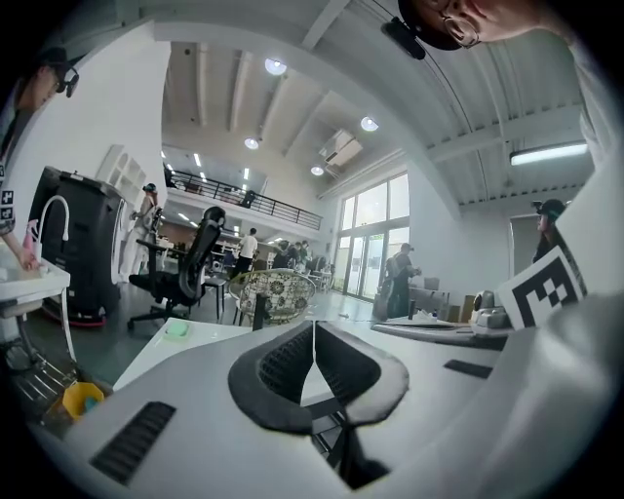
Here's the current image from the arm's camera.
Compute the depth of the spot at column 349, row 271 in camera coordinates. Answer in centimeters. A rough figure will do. 557 cm.
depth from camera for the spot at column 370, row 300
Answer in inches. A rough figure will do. 174 in.
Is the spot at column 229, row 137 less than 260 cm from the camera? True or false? False.
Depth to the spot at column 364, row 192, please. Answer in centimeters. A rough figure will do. 576 cm.
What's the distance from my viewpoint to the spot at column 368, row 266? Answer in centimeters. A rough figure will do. 487 cm.
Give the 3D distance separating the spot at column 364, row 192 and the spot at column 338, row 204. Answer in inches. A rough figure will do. 50 in.
